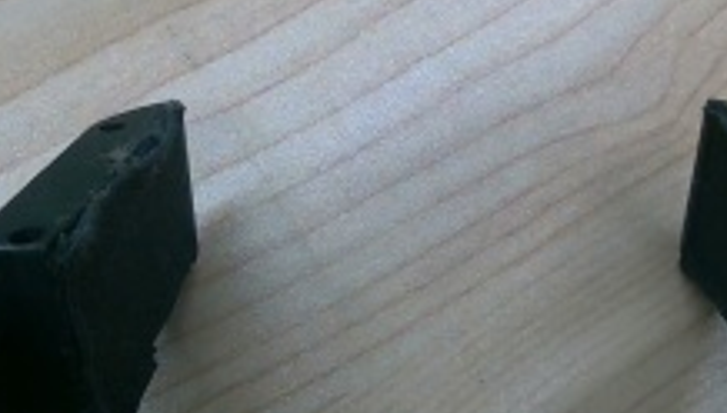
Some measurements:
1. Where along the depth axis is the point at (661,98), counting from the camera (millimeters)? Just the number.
112
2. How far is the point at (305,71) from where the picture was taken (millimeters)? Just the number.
115
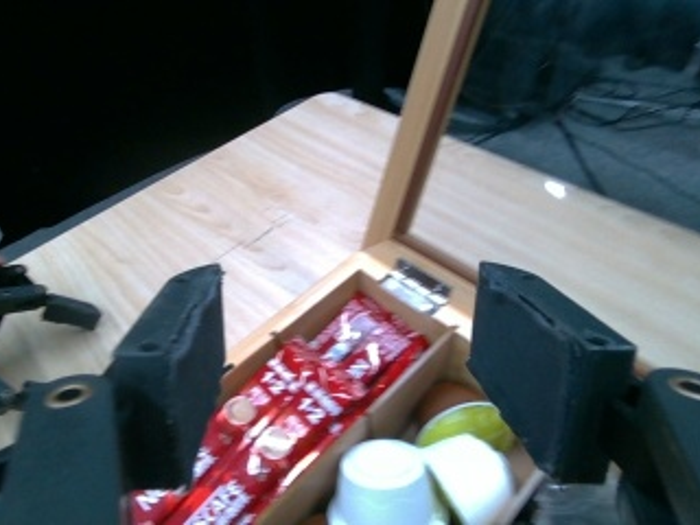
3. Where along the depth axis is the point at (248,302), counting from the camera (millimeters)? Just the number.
372
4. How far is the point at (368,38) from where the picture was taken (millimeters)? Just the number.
1444
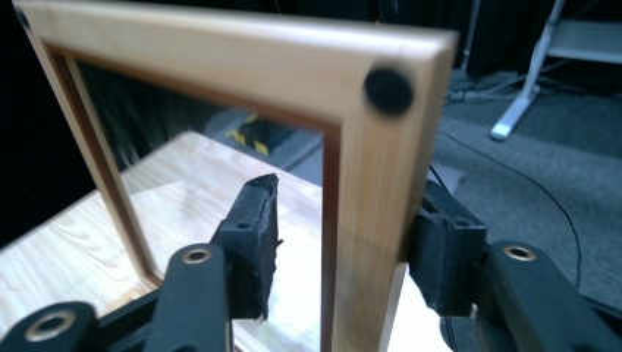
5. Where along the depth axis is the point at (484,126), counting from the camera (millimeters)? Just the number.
1487
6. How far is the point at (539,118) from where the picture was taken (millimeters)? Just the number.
1476
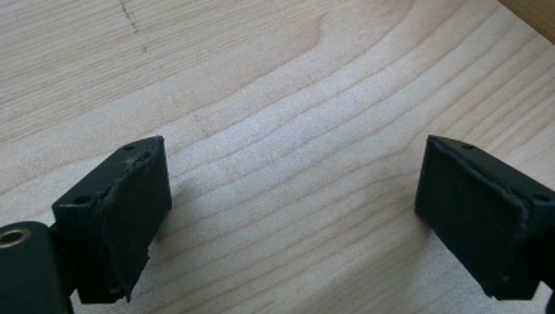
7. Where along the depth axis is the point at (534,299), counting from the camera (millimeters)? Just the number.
90
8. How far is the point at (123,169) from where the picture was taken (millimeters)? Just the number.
72
